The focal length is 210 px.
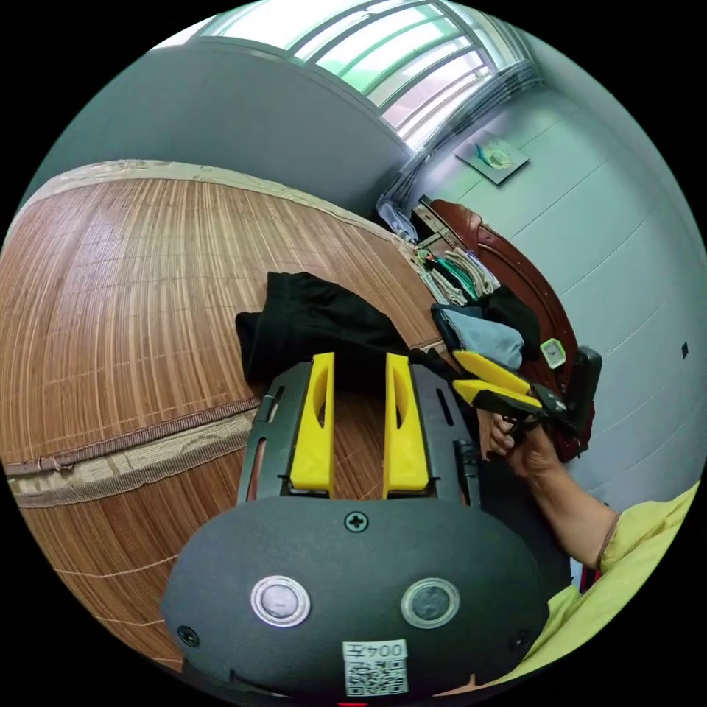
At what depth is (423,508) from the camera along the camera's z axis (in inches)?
1.88

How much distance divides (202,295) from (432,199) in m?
2.05

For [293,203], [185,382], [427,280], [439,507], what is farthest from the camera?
[427,280]

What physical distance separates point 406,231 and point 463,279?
74.4 cm

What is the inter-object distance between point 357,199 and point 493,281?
1403 millimetres

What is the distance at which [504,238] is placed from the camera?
1167mm

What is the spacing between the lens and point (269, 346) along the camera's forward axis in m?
0.21

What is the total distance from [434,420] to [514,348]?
81.3 centimetres

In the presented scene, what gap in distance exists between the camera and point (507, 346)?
2.163 feet

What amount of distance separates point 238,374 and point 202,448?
9.9 cm

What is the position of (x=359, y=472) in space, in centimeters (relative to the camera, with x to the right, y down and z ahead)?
(0.3, 15.6, 26.3)

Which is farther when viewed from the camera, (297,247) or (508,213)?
(508,213)

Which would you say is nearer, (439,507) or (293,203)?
(439,507)

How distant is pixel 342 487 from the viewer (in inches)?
9.31

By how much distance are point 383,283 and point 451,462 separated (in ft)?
2.19

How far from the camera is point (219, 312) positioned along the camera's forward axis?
0.823 feet

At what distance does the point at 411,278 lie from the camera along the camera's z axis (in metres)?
0.92

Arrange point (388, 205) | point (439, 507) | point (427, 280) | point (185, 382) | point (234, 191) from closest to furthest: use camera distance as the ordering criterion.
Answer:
point (439, 507)
point (185, 382)
point (234, 191)
point (427, 280)
point (388, 205)

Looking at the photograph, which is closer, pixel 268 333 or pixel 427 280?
pixel 268 333

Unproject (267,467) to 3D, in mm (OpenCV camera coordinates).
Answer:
(-32, 38, 64)

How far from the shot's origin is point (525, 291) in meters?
1.13

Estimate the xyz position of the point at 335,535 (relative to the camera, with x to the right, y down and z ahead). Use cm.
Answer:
(-0.6, 4.5, 4.2)

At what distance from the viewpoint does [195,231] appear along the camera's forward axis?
0.919 feet
